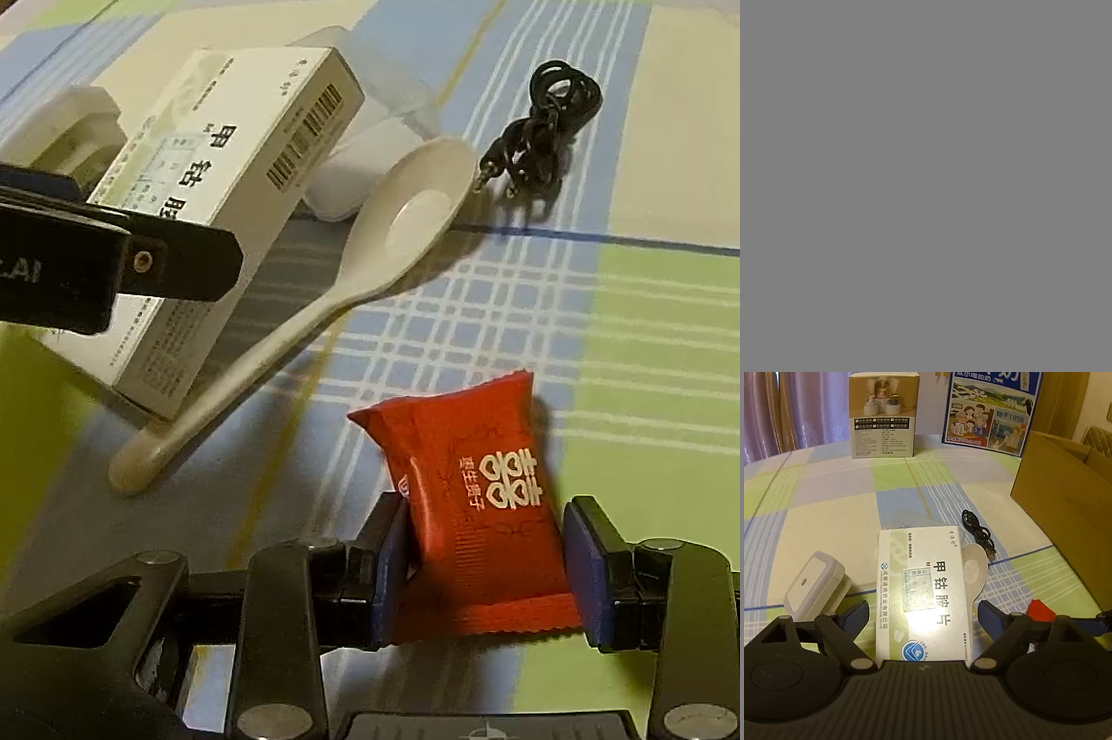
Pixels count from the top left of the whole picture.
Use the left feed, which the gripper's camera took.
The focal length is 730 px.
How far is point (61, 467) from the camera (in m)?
0.194
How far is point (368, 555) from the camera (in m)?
0.099
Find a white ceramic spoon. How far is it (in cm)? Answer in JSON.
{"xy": [334, 289], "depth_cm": 22.4}
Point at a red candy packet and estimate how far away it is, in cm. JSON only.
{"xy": [480, 503], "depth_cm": 13.7}
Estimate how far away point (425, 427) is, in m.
0.146
